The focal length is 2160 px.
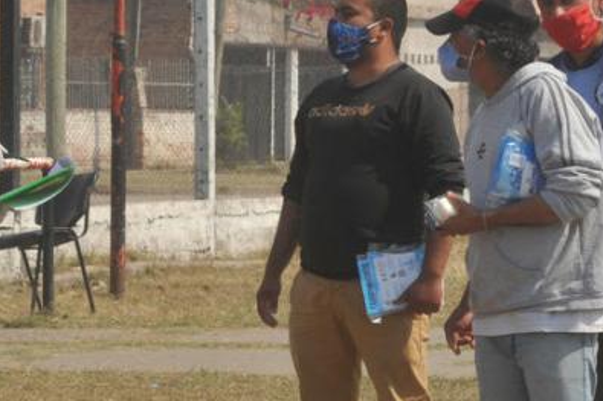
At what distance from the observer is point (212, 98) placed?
20035 millimetres

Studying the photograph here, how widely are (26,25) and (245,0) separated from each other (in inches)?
731

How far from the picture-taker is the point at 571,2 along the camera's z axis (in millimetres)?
6732

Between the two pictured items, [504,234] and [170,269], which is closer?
[504,234]

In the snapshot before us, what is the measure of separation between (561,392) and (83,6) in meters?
45.9

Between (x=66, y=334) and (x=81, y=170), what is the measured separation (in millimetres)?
8494

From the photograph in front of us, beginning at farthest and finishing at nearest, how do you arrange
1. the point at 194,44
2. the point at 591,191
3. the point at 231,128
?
the point at 231,128 → the point at 194,44 → the point at 591,191

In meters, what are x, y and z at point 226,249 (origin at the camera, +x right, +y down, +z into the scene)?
(-0.73, 0.48, 21.12)

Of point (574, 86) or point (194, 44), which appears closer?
point (574, 86)

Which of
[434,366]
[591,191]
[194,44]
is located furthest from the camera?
[194,44]

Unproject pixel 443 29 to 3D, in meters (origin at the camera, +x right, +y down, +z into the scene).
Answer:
(0.43, -0.52, 6.53)

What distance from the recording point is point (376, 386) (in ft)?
23.0

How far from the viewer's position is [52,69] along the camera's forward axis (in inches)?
801

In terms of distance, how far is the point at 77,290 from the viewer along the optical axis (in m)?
17.6

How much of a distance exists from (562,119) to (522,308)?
0.56 m

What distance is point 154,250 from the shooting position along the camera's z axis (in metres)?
20.1

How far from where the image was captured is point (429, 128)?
22.9 feet

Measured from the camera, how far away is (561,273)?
20.4ft

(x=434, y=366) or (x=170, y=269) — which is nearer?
(x=434, y=366)

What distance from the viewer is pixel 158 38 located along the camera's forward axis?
50.9m

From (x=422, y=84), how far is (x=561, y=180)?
112 cm

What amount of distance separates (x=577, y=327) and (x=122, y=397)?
5.96m

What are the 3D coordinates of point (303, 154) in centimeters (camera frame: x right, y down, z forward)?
(1, -16, 732)
